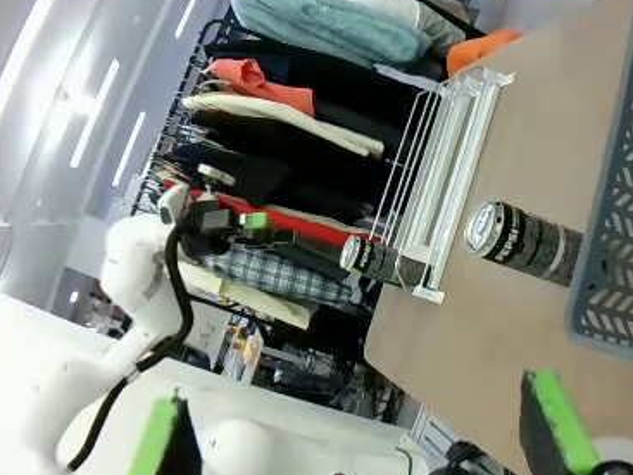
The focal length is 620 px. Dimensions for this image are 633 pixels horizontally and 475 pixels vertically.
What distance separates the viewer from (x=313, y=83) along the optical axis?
223.6cm

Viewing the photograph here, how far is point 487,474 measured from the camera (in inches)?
35.42

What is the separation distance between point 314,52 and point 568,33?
154.3 cm

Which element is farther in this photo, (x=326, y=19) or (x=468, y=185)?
(x=326, y=19)

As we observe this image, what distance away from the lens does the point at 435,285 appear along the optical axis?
0.948m

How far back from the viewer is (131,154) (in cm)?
532.1

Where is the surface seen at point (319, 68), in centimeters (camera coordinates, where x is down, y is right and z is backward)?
(-61.5, 0.8, -222.4)

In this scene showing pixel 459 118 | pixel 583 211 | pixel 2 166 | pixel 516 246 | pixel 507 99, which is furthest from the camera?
pixel 2 166

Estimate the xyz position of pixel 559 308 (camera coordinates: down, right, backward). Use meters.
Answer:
(0.078, 0.254, -0.622)

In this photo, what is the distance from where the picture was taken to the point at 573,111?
714 mm

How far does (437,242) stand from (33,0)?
3.099 m

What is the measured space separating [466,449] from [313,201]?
1.210 m

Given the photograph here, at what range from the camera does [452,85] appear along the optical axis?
1.176 metres

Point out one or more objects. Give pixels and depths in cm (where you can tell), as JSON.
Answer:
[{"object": "white dispenser", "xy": [442, 168], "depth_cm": 106.8}, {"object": "tabletop", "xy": [511, 382]}, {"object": "dark can", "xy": [521, 240], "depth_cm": 54.8}]

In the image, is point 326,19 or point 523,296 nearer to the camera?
point 523,296

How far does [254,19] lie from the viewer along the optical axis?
218.0 centimetres

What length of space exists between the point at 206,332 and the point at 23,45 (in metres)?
1.892

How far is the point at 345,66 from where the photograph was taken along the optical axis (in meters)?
2.234
